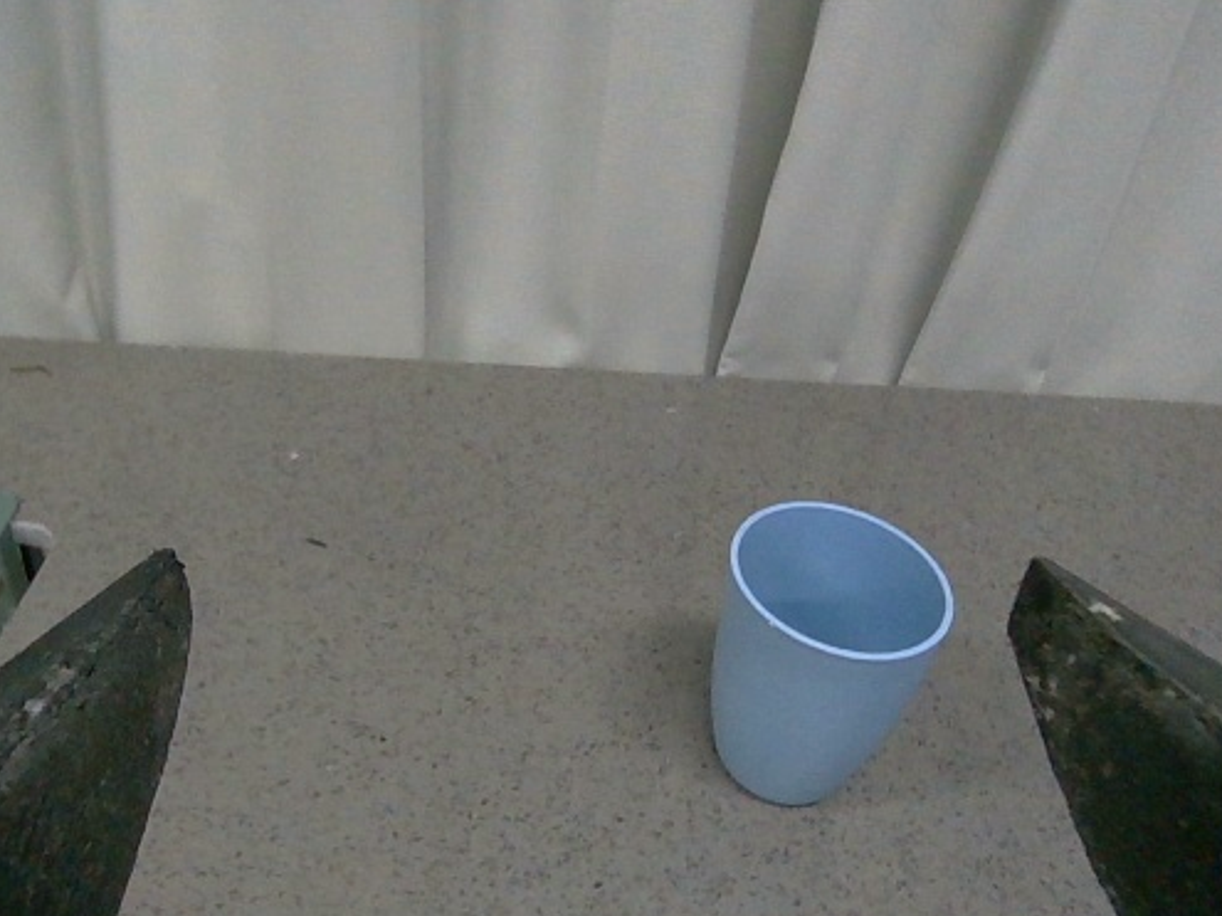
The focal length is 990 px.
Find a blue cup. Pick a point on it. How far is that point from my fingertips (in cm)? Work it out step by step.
Where the fingertips would meet: at (601, 586), depth: about 10.2 cm
Blue cup: at (835, 625), depth: about 40.6 cm
Ahead = object depth - fingertip depth = 40.6 - 10.2 = 30.4 cm
Right of the fingertips: about 12.7 cm
Down from the fingertips: about 7.2 cm
Distance = sqrt(ahead^2 + right^2 + down^2) = sqrt(30.4^2 + 12.7^2 + 7.2^2) = 33.7 cm
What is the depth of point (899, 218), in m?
0.614
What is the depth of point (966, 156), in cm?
59.4
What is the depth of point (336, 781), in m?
0.391
